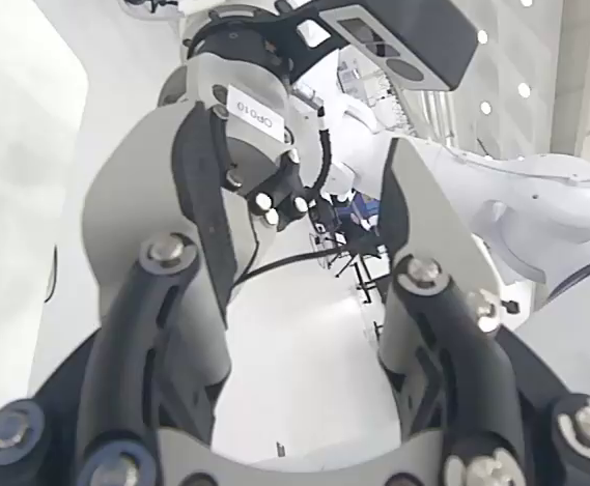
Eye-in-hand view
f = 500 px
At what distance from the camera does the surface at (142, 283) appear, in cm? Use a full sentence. The distance between the lens and the surface at (142, 283) is 8.2 cm.
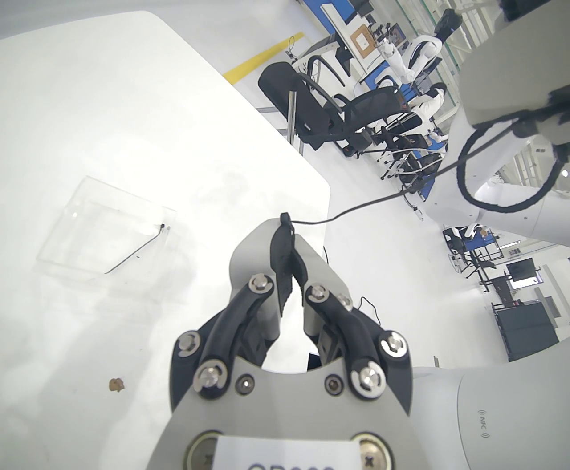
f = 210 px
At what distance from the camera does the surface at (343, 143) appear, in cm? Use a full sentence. The distance between the lens and the surface at (343, 143) is 267.7 cm.
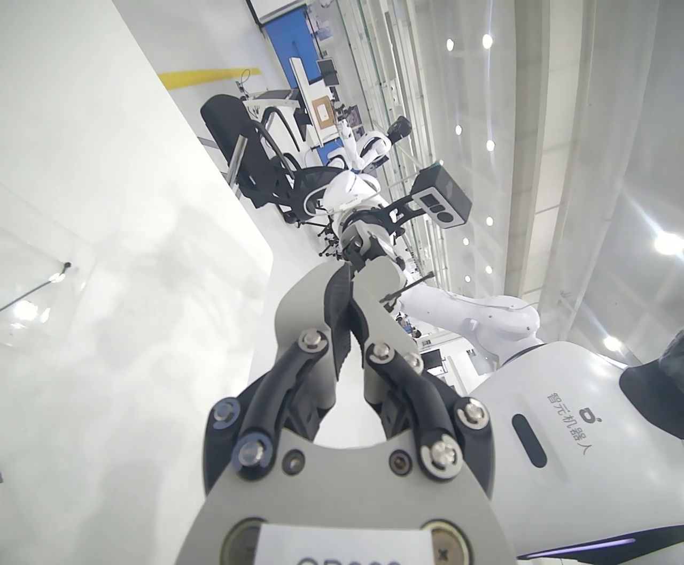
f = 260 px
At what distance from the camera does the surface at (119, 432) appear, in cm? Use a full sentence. The distance between the lens and the surface at (119, 432) is 22.1 cm.
